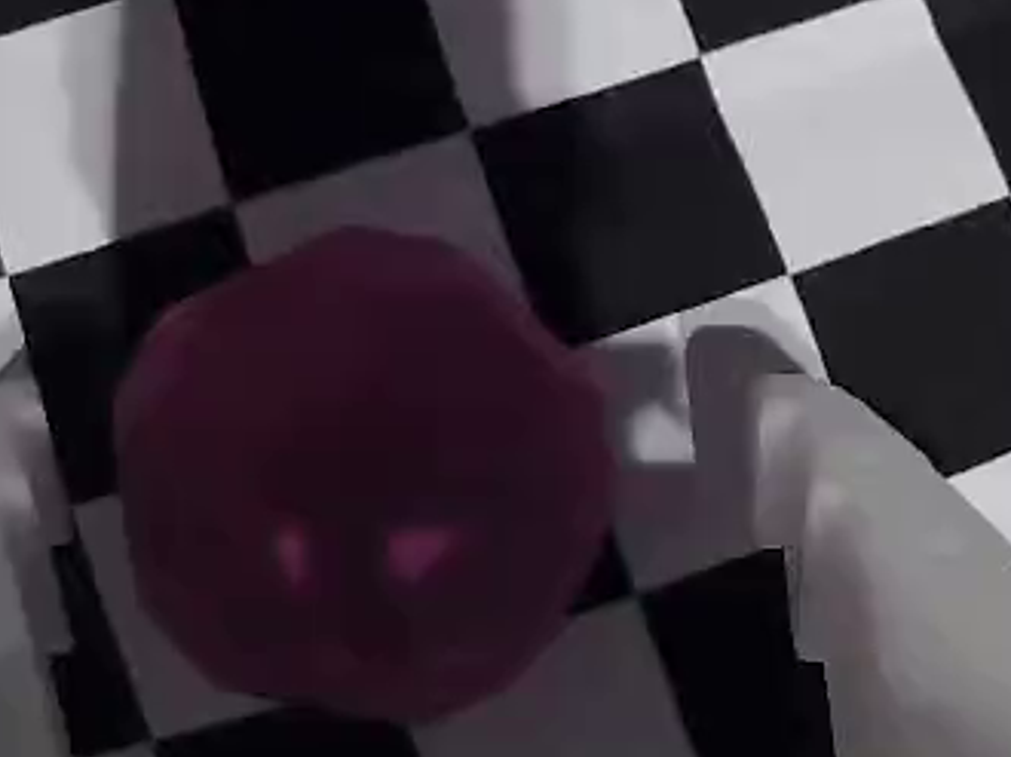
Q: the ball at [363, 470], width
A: Around 3.3 centimeters.
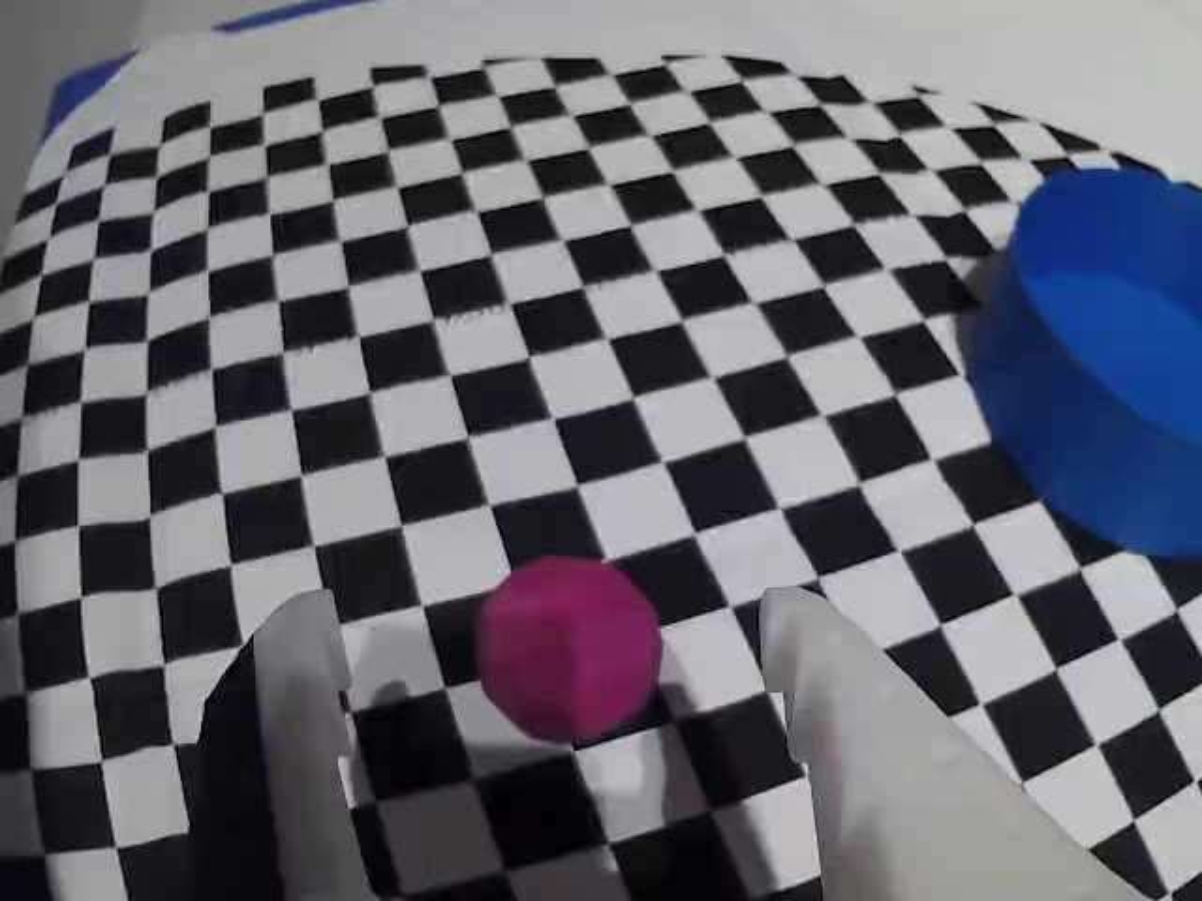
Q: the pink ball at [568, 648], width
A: Around 3.3 centimeters.
